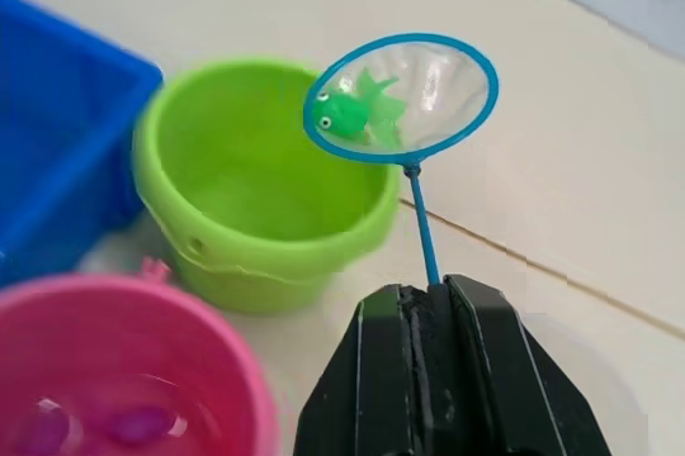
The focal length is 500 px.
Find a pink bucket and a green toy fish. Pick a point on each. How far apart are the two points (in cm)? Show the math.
Pink bucket: pixel (98, 347), depth ≈ 18.9 cm
Green toy fish: pixel (344, 114), depth ≈ 19.8 cm
Difference across the image ≈ 13.1 cm
Depth difference = 19.8 - 18.9 = 0.9 cm
Distance = √(difference across the image² + depth difference²) = √(13.1² + 0.9²) = 13.1 cm
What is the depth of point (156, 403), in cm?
21.0
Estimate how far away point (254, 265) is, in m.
0.194
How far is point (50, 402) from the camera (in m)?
0.195
